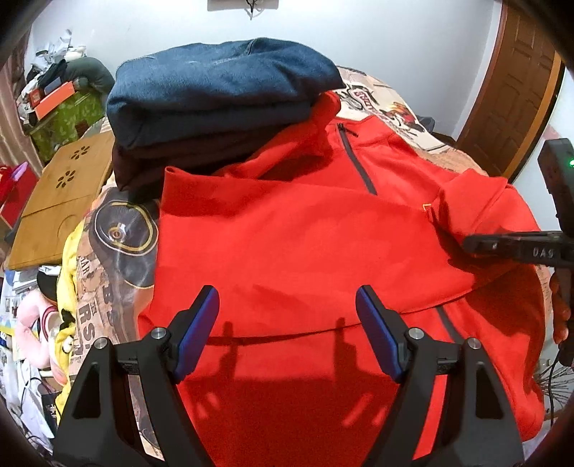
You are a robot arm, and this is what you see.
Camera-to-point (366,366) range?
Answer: 137 mm
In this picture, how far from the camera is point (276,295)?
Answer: 179 mm
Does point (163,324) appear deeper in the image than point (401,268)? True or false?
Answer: false
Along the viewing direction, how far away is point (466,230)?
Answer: 187 mm
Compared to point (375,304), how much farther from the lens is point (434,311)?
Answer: 67 mm
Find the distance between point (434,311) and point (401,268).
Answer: 55 mm
